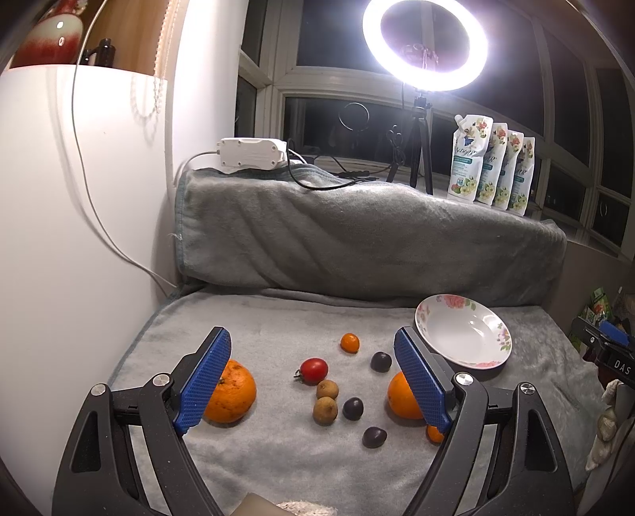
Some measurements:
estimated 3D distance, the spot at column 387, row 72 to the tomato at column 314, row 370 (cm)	117
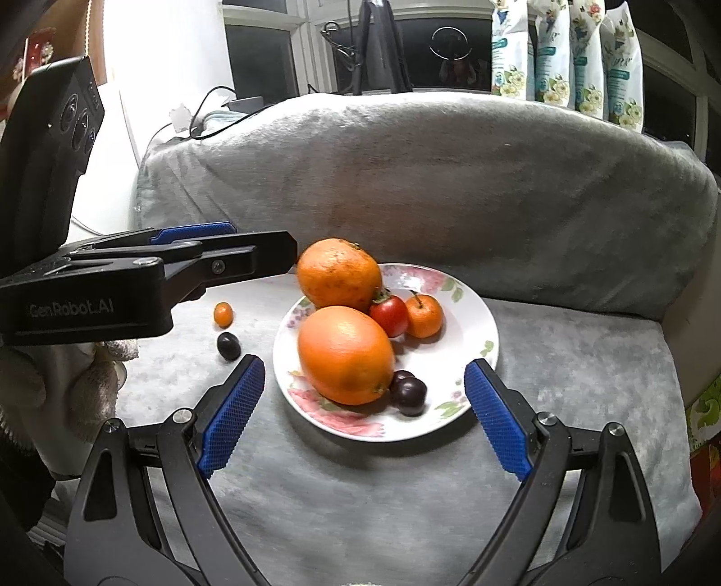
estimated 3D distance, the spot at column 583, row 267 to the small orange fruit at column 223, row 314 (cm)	38
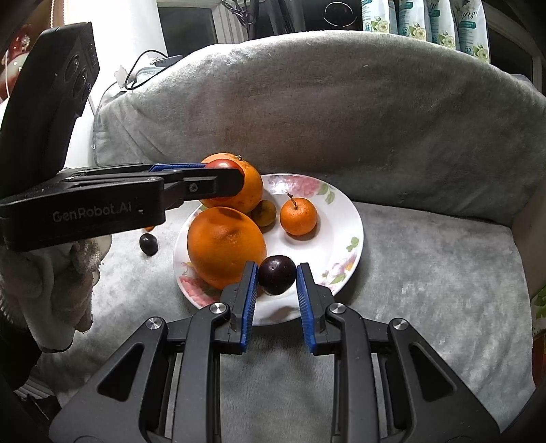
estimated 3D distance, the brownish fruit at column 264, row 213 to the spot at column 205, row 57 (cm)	20
